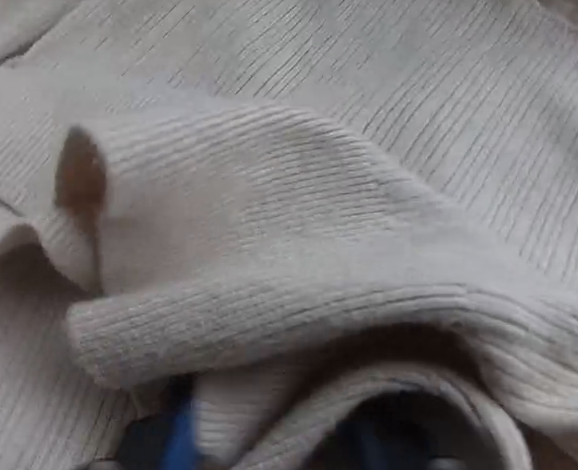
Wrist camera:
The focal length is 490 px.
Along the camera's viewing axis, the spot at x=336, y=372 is 9.5 centimetres out.
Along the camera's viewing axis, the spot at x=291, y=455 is 8.9 centimetres out.
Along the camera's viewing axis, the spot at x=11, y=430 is 9.9 centimetres out.
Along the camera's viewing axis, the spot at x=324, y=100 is 16.9 centimetres out.
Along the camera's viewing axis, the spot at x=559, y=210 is 15.0 centimetres out.
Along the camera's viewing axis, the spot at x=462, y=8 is 21.1 centimetres out.
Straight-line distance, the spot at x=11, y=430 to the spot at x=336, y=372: 7.9 centimetres.
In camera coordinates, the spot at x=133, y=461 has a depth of 7.7 centimetres.
